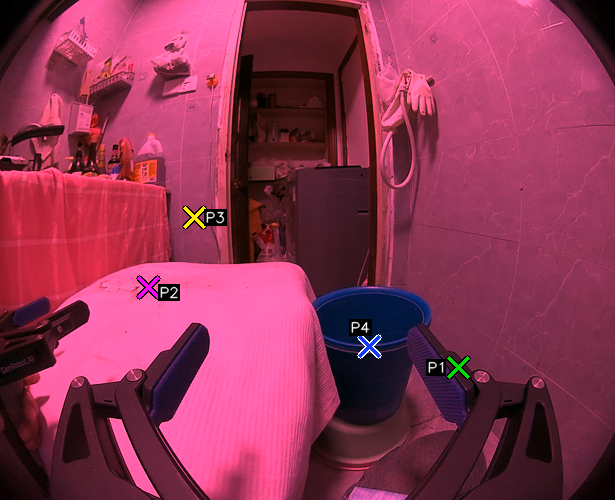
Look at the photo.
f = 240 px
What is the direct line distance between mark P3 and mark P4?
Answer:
It comes to 843 mm.
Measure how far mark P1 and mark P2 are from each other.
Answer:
Around 421 mm.
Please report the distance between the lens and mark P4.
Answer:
351 mm or so.
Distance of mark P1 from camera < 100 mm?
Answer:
Yes
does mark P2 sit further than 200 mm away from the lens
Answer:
Yes
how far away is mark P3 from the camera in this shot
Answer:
About 898 mm from the camera.
